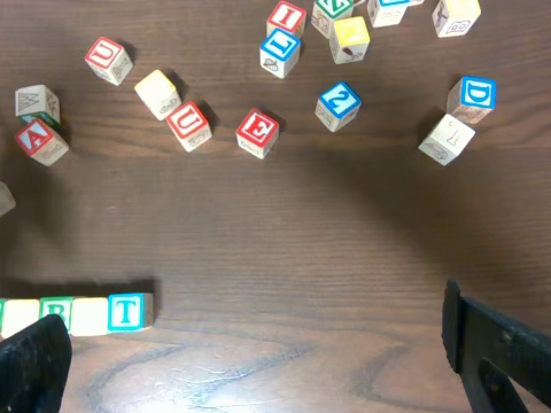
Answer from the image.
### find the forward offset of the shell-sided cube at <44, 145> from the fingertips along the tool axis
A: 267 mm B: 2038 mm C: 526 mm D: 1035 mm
A

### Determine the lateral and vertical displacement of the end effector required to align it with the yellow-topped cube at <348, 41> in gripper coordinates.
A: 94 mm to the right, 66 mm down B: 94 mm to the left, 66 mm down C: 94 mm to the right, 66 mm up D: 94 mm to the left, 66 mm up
C

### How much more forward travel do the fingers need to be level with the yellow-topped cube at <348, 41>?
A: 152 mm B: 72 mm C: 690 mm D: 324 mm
D

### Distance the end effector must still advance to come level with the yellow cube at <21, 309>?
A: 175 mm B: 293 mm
A

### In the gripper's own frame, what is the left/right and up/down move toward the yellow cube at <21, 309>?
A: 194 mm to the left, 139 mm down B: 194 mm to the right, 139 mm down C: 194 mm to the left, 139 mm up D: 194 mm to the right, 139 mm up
A

